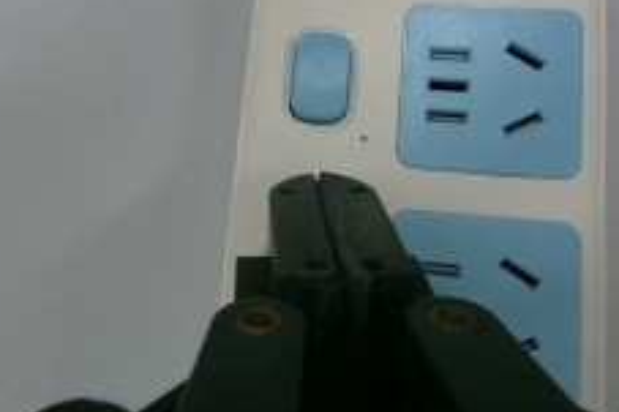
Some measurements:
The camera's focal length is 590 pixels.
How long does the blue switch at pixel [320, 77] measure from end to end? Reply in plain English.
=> Tip to tip, the blue switch at pixel [320, 77] measures about 19 mm.
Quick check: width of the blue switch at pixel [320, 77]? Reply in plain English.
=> To fit around the blue switch at pixel [320, 77], the fingers should spread 12 mm.
